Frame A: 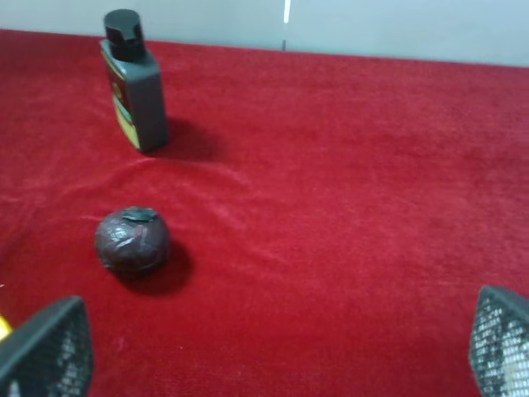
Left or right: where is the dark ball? left
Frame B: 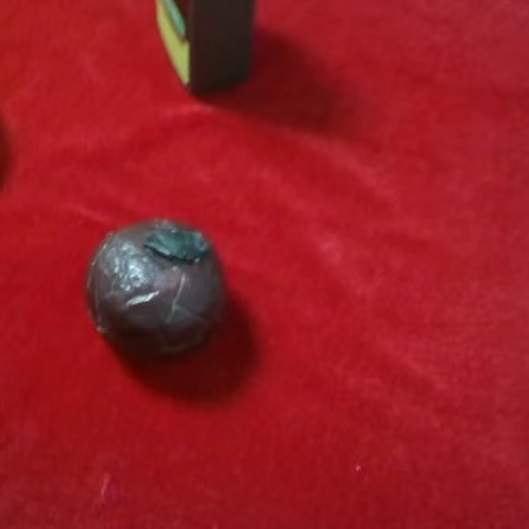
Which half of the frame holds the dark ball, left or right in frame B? left
